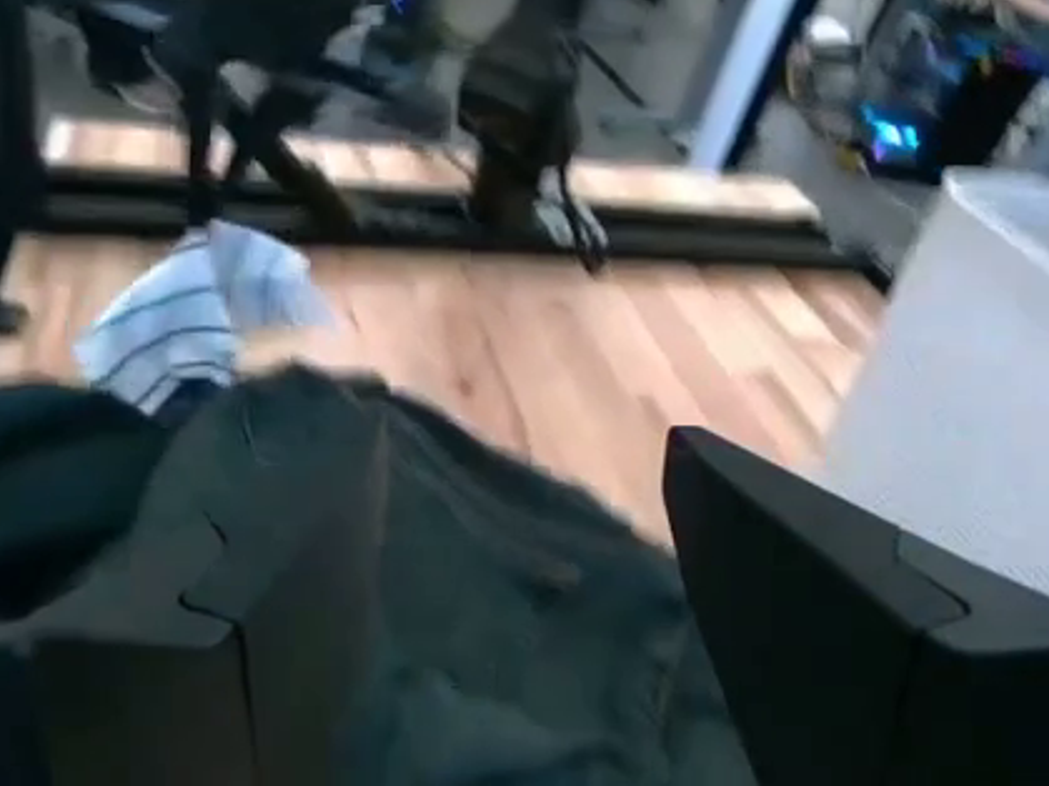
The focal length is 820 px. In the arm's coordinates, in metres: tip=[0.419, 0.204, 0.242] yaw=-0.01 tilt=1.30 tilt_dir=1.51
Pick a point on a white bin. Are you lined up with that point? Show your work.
White bin: pixel (1042, 434)
Where the gripper would land, going straight down: below the picture
Error right in the picture ≈ 0.244 m
Error up in the picture ≈ 0.158 m
Picture right, in the arm's axes = (cos(yaw), sin(yaw)) = (cos(-0.01), sin(-0.01)) = (1.000, -0.010)
Picture up, in the arm's axes = (-sin(yaw), cos(yaw)) = (0.010, 1.000)
Move = error right * picture right + error up * picture up = 0.244 * (1.000, -0.010) + 0.158 * (0.010, 1.000) = (0.246, 0.156) m
New position = tip + move = (0.419, 0.204) + (0.246, 0.156) = (0.665, 0.360) m
Distance to move = sqrt(0.246^2 + 0.156^2) = 0.291 m
Lined up (within 0.02 m)? 0.291 >= 0.02, so no
